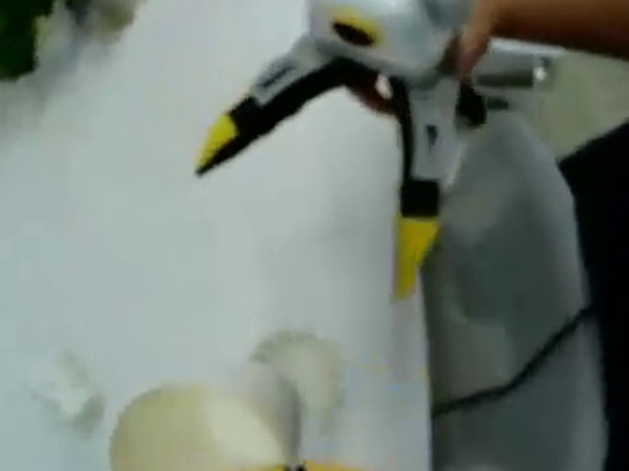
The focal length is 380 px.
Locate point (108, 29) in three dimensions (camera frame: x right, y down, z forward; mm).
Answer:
(-374, -420, 571)

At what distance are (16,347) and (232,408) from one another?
519 millimetres

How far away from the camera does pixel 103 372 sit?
387mm

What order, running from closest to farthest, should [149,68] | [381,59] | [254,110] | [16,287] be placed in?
[381,59] → [254,110] → [16,287] → [149,68]

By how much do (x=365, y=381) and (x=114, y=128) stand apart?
19.15 inches

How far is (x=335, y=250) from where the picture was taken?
0.412 m

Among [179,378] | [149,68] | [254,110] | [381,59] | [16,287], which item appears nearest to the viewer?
[381,59]

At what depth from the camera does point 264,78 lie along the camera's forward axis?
241 mm

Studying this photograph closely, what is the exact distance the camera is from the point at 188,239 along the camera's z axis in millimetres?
427

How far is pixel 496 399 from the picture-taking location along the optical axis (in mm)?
315

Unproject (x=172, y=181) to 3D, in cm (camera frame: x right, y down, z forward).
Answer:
(-17.6, -7.3, 45.2)

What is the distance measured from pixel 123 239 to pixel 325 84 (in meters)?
0.331

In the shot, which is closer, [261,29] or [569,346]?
[569,346]

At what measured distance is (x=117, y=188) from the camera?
1.503 feet

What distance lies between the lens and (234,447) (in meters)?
0.093

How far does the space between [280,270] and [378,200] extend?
0.135m

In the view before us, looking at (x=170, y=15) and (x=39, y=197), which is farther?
(x=170, y=15)

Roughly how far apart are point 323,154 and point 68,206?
1.189 feet

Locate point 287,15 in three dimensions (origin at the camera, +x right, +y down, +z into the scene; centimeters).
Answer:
(-3.4, -35.8, 53.2)

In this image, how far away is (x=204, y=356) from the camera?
38.6 centimetres

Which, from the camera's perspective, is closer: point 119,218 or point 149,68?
point 119,218

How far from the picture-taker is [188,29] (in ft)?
1.778

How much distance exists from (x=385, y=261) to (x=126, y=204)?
330mm
